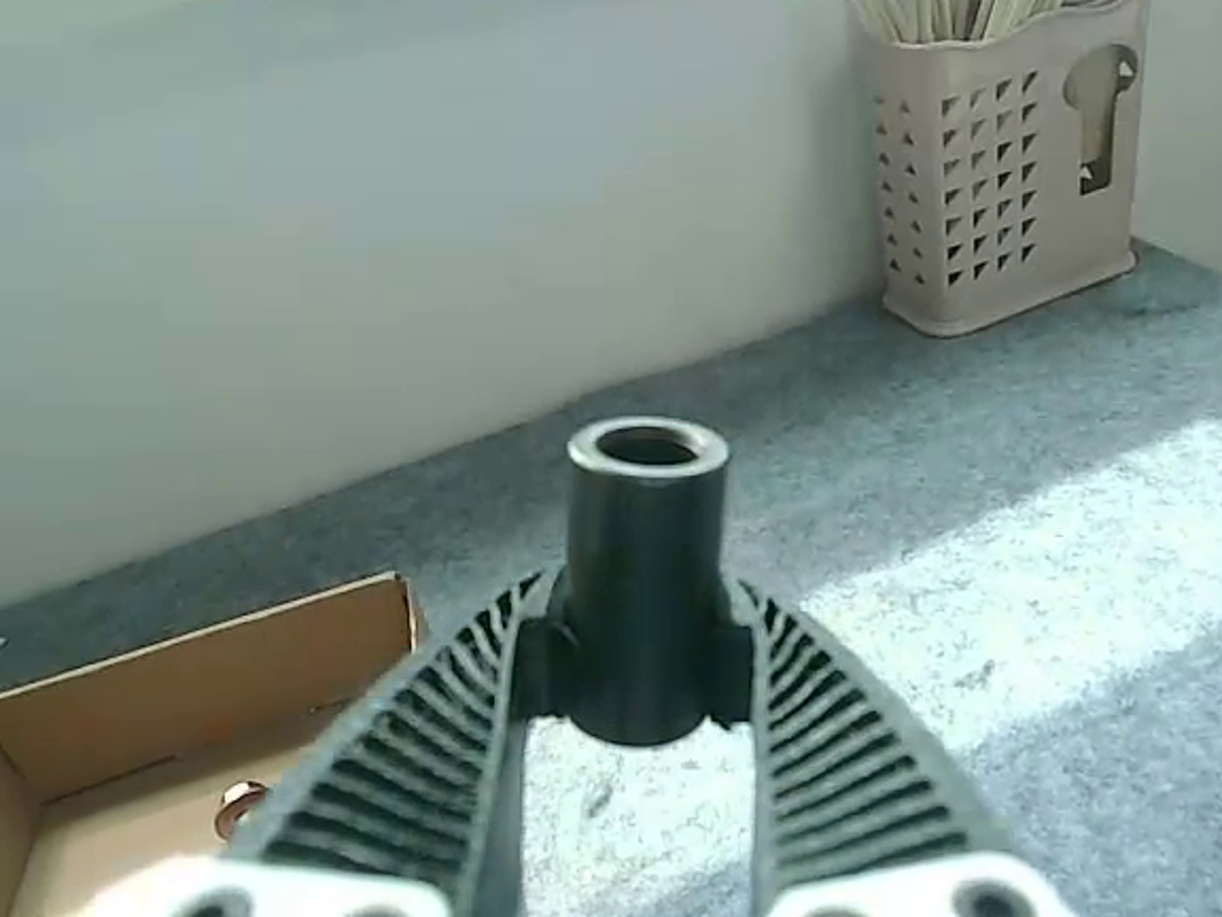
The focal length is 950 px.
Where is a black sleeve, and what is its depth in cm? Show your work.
Position in the image: (646, 538)
Opposite edges: (633, 417), (633, 746)
Apparent span = 746 - 417 = 329 px
Actual span: about 3.7 cm
Distance from the camera = focal length * actual span / apparent span = 950 * 3.7 / 329 = 10.7 cm
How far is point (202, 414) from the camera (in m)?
0.474
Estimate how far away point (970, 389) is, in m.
0.493
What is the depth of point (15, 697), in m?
0.335
